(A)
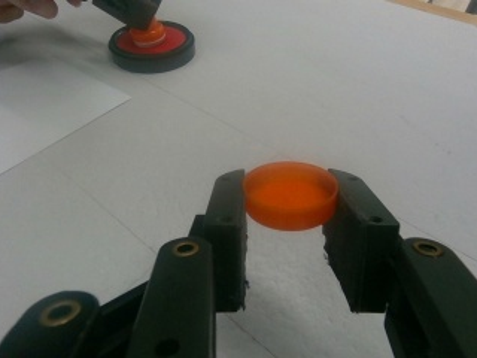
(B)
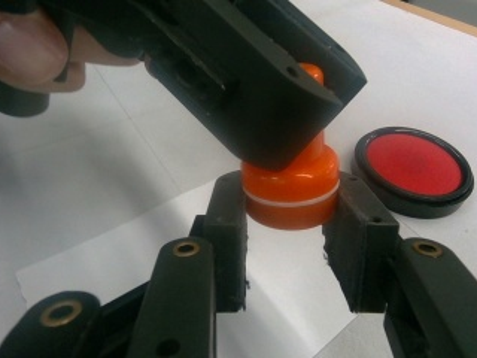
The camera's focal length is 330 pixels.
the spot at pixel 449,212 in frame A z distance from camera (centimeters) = 16.4
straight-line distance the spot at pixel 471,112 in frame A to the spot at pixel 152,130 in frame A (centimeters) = 22.3
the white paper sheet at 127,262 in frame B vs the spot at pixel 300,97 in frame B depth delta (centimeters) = 7.2
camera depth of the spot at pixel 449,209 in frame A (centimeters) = 16.5
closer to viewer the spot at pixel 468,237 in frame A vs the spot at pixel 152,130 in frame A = spot at pixel 468,237 in frame A
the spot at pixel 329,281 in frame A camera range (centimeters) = 14.0
